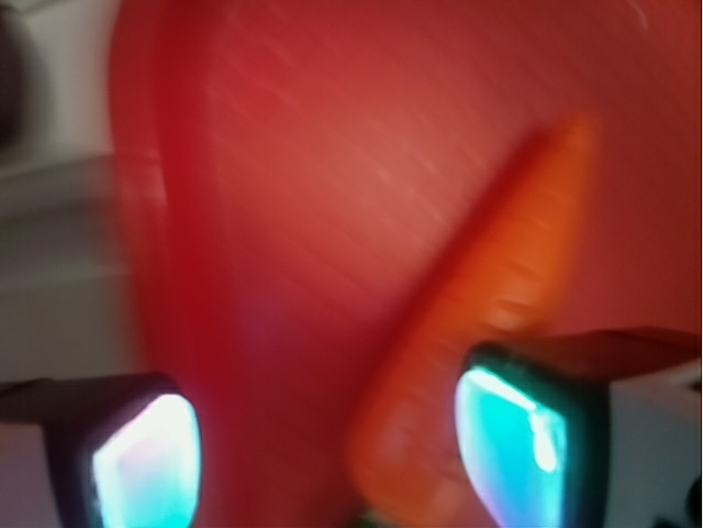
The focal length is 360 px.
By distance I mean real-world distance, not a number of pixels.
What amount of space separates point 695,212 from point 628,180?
2.6cm

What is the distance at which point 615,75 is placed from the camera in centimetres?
9.3

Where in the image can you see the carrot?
(484,297)

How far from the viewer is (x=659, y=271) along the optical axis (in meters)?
0.101

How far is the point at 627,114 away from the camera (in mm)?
95

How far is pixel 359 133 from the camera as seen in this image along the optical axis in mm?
96

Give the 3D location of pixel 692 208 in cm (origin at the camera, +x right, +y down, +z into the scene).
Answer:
(10.8, -1.8, 9.8)

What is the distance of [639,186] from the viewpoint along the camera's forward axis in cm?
9.8

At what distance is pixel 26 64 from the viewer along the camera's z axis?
0.087m

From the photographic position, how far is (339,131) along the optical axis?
0.096 meters

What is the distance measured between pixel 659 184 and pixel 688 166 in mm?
11

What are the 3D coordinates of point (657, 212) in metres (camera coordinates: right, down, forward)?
(0.096, -0.017, 0.099)

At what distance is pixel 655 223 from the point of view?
100 mm
